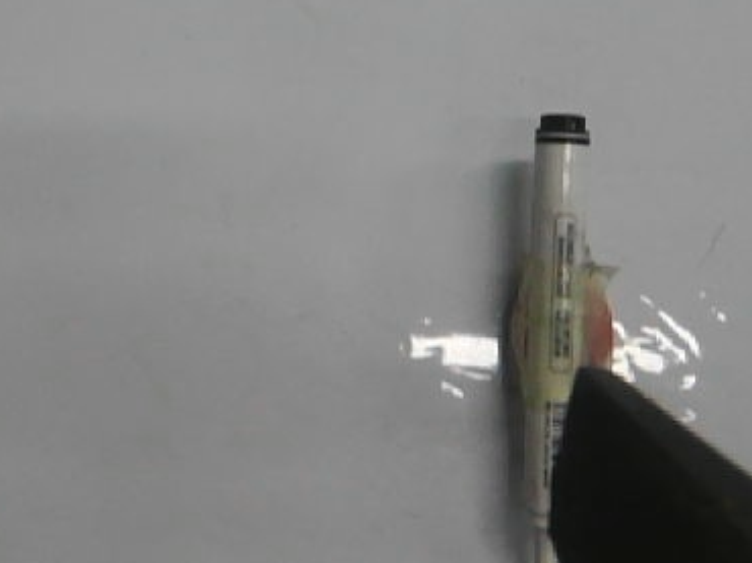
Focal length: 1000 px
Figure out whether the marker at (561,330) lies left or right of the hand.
right
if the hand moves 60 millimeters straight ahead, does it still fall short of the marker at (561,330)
yes
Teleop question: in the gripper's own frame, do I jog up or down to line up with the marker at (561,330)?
down
